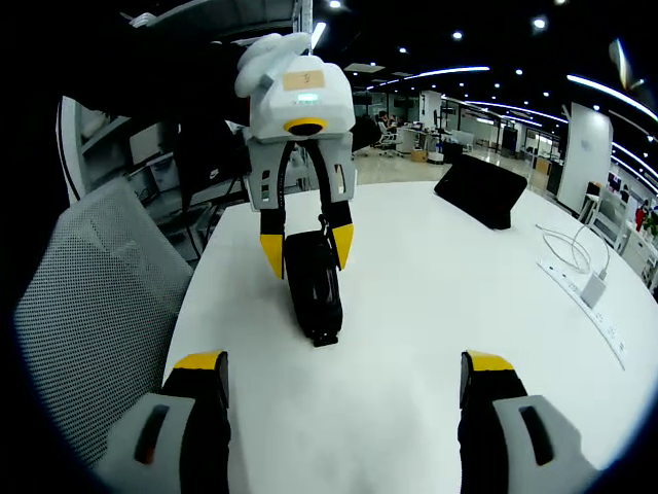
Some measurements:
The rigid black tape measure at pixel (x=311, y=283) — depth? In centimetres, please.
around 18.1 centimetres
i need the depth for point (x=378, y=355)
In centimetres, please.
around 18.7 centimetres
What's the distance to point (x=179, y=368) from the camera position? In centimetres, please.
around 7.0 centimetres
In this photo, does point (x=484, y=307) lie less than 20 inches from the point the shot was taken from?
yes
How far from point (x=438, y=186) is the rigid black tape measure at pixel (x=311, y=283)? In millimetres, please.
around 505 millimetres
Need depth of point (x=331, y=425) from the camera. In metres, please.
around 0.133 metres
